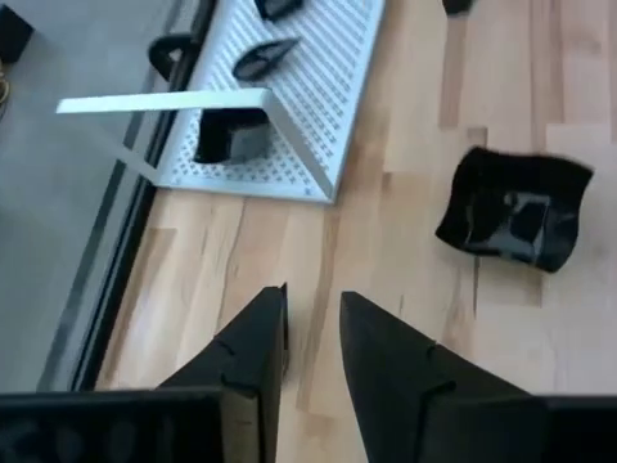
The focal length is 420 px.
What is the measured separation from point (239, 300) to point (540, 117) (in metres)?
0.312

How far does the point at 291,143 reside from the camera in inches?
12.31

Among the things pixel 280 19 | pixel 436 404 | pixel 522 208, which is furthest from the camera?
pixel 280 19

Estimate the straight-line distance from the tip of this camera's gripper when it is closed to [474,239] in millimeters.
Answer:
245

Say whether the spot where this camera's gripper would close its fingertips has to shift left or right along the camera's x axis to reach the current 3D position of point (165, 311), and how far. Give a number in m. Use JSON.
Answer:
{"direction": "left", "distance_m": 0.153}

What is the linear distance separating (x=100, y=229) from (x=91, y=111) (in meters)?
1.599

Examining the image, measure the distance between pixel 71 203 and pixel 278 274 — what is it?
6.155 ft

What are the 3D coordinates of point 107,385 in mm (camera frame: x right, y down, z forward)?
(-213, 163, 422)

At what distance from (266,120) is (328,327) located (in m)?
0.229

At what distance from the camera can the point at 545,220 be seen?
0.313m

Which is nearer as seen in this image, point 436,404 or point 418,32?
point 436,404

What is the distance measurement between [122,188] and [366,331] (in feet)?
6.330

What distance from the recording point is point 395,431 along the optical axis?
0.233 ft

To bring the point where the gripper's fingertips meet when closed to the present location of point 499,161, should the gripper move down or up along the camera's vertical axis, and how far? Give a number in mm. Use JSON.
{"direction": "up", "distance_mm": 74}

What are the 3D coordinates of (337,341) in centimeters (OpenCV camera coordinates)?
(2.4, 9.4, 35.7)

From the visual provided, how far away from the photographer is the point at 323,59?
0.472m

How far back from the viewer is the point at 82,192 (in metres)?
1.900

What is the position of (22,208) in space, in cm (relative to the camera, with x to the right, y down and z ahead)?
(-147.7, -11.7, 202.9)

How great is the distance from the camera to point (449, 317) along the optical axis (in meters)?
0.334

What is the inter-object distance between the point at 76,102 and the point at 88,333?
0.241 metres

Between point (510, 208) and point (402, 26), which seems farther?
point (402, 26)

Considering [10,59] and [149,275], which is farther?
[10,59]

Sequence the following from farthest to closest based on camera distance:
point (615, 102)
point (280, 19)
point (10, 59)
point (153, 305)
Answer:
point (10, 59), point (280, 19), point (153, 305), point (615, 102)

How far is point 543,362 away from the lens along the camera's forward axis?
302 mm

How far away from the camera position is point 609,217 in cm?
32.1

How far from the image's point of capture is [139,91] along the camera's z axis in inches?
79.49

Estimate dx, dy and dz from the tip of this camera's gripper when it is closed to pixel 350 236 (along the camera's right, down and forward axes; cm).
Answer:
(3.6, -1.6, 27.8)
